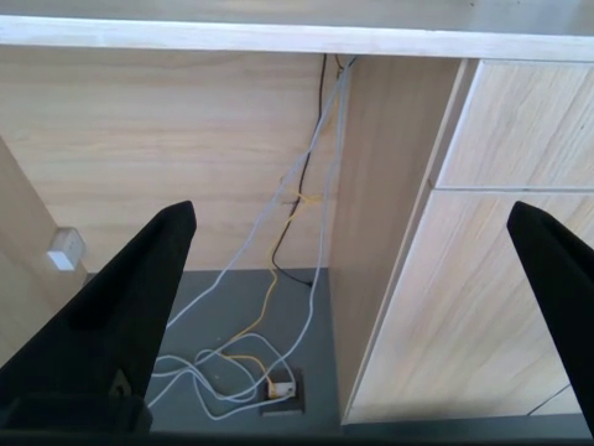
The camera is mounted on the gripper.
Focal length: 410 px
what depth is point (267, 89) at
86.7 cm
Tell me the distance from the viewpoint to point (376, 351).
65.3 cm
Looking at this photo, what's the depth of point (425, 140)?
38.8 cm
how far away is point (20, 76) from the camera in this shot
85.7 cm
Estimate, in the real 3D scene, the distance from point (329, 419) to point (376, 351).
47.8 cm
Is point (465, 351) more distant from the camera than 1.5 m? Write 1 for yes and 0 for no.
0
